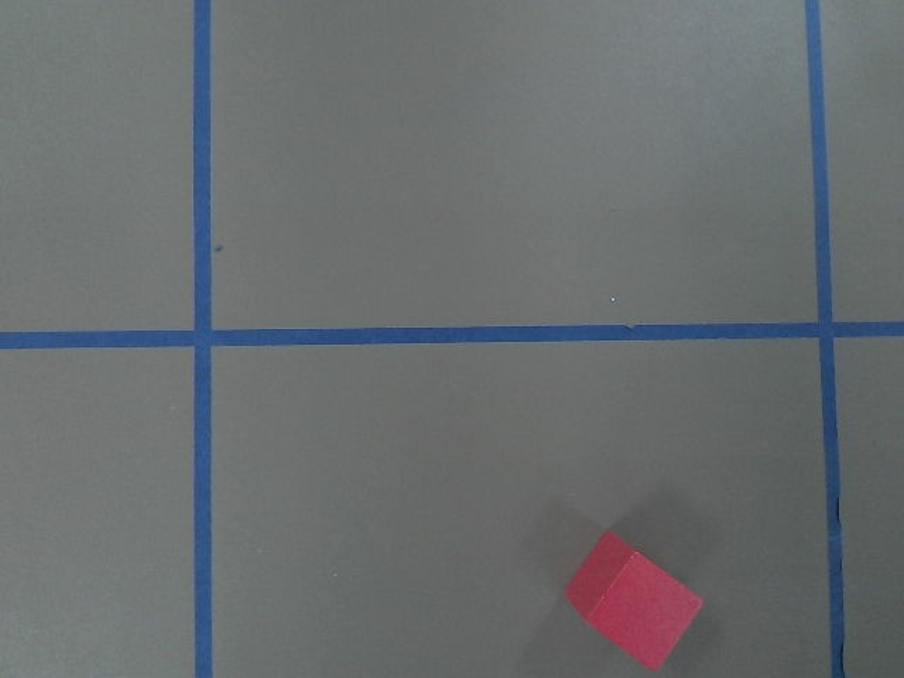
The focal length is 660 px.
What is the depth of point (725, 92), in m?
0.44
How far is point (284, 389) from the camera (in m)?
0.41
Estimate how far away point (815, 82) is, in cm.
44.1
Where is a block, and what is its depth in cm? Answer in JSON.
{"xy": [626, 596], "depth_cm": 37.0}
